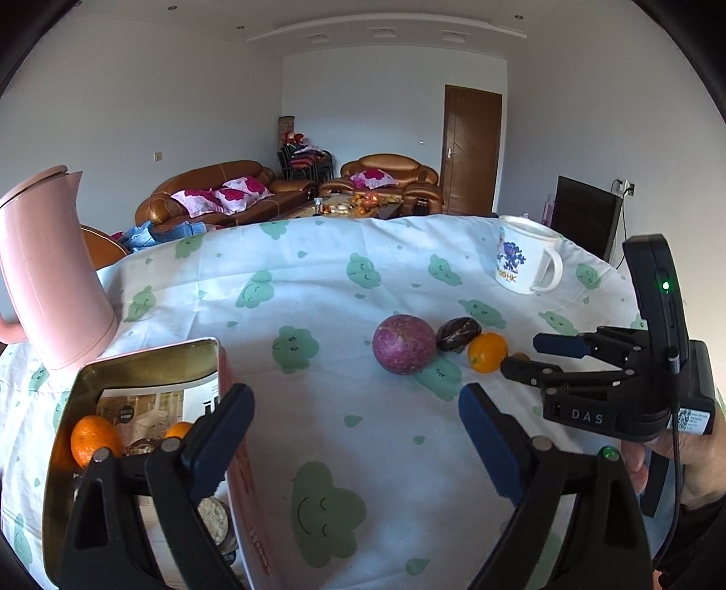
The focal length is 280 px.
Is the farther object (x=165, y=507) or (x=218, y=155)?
(x=218, y=155)

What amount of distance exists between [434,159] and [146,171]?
12.284 feet

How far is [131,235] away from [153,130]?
1737 millimetres

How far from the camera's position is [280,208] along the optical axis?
8.613ft

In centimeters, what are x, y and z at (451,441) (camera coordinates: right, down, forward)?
(6.9, 9.3, 17.3)

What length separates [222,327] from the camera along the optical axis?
278 mm

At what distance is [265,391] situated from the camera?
0.210 meters

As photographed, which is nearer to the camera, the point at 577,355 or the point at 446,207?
the point at 577,355

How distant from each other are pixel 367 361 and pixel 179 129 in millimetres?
3230

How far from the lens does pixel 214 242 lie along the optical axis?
35.5cm

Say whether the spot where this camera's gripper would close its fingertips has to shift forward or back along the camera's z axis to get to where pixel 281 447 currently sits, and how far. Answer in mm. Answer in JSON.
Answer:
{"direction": "forward", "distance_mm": 38}

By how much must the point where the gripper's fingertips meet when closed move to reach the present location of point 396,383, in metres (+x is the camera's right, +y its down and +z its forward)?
(0.034, 0.025, 0.091)

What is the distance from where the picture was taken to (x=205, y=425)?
2.94 inches

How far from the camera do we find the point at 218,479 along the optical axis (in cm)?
6.7

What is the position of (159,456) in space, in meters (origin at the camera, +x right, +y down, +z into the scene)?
(-0.057, 0.043, 0.058)

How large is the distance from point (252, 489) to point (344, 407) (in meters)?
0.092

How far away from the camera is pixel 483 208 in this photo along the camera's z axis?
3.792m

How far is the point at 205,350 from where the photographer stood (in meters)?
0.196

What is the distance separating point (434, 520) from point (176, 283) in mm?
387

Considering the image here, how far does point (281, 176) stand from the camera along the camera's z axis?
3767mm

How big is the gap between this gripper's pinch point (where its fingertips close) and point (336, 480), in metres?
0.074

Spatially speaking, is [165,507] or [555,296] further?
[555,296]

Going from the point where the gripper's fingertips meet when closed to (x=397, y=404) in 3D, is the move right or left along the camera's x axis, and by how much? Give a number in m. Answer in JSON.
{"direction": "right", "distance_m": 0.033}

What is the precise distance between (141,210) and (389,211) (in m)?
2.179

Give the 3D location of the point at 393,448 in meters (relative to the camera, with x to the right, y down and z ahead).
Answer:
(0.026, 0.094, 0.171)

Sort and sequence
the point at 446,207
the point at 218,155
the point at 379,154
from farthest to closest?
the point at 446,207, the point at 379,154, the point at 218,155

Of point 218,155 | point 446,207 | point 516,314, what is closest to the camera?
point 516,314
